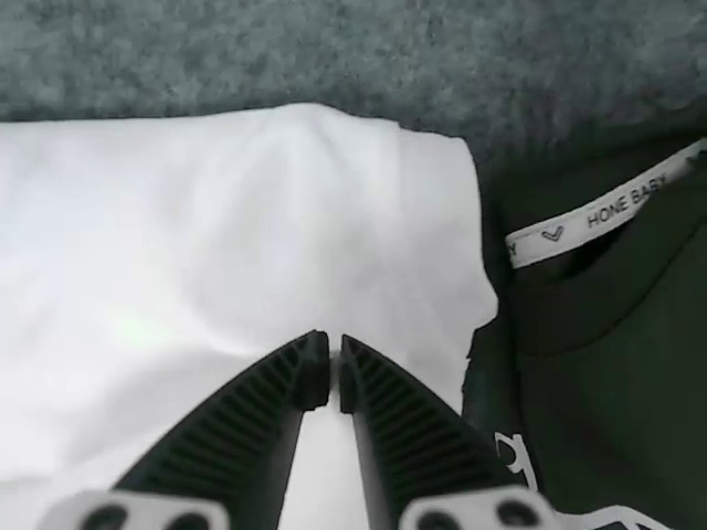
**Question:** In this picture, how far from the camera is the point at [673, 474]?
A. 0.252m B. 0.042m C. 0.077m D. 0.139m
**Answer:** D. 0.139m

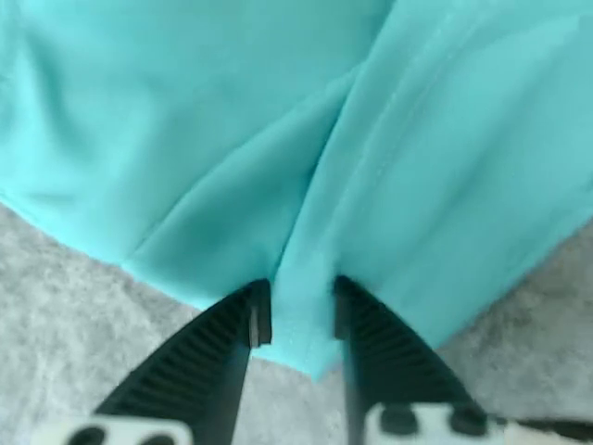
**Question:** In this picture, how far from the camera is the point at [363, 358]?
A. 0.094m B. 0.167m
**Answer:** A. 0.094m

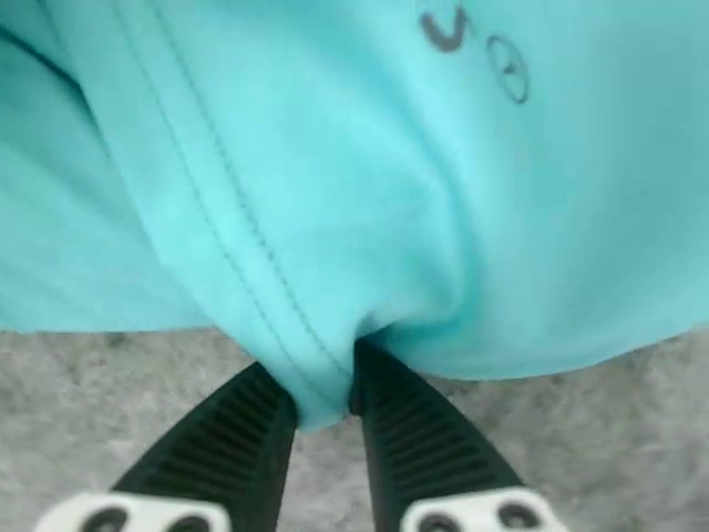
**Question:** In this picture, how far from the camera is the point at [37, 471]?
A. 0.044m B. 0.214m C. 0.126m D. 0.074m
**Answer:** C. 0.126m

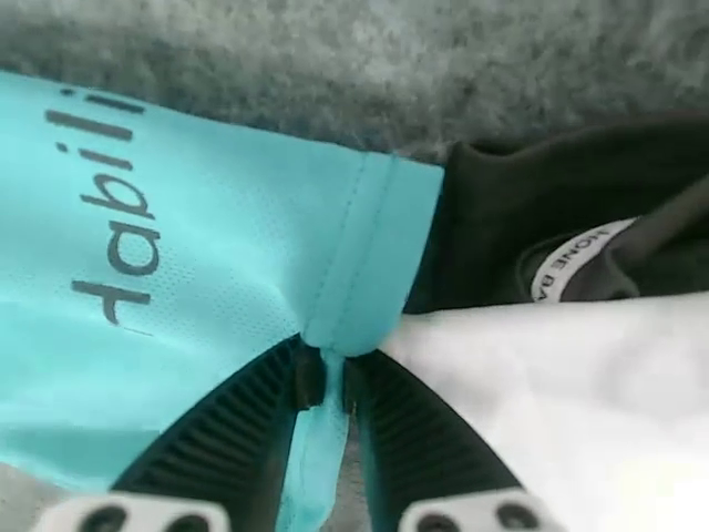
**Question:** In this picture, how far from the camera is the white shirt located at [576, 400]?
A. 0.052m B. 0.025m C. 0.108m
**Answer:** C. 0.108m

